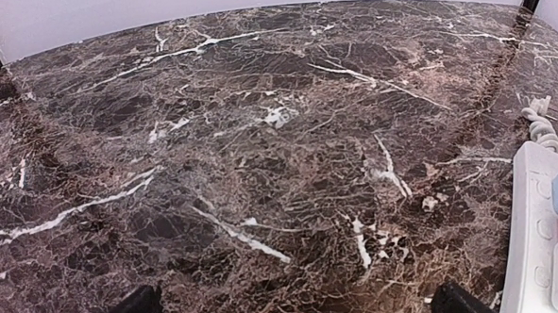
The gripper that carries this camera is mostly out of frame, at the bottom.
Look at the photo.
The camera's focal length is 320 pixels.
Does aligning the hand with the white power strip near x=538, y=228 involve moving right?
Yes
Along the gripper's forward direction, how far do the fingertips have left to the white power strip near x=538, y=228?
88 millimeters
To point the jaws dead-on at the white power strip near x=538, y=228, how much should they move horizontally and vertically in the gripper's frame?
Right by 187 millimeters / down by 58 millimeters
